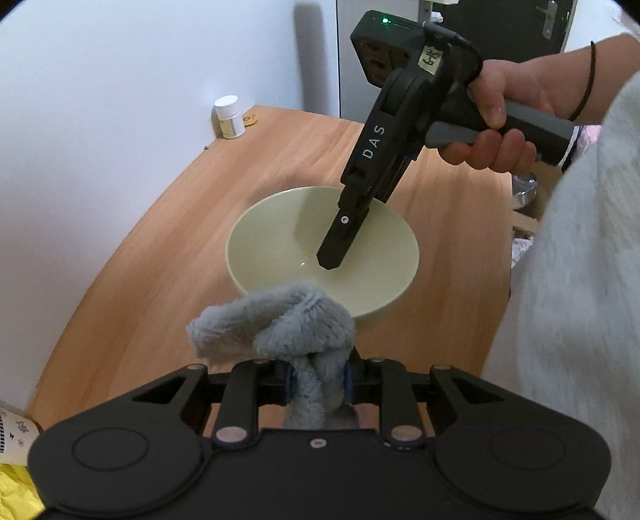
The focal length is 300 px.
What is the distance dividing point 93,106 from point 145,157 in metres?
0.120

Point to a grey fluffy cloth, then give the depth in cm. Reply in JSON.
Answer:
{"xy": [280, 324], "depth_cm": 10.9}

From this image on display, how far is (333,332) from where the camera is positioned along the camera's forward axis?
107mm

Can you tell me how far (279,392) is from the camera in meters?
0.096

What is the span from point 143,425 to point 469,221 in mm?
418

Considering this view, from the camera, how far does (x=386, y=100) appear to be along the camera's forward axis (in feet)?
0.493

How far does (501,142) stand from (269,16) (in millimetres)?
510

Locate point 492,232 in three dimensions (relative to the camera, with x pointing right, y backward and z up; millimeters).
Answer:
(242, -363, 52)

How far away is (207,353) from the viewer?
116mm

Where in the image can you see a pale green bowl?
(280, 244)

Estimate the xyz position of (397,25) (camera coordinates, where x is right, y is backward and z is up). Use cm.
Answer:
(5.3, -14.4, 16.3)

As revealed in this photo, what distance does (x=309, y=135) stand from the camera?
0.465m

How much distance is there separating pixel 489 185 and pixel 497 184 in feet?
0.066

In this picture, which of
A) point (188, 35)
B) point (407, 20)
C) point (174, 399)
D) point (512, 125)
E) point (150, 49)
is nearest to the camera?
point (174, 399)

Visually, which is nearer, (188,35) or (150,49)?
(150,49)

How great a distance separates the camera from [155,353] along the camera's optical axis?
289mm

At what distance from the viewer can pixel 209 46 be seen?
34.3cm

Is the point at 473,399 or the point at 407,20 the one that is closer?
the point at 473,399

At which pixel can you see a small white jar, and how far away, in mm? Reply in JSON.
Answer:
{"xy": [229, 116], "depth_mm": 427}

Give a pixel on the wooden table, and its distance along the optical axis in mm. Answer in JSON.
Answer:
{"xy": [168, 224], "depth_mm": 378}

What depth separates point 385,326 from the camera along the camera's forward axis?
30.3cm
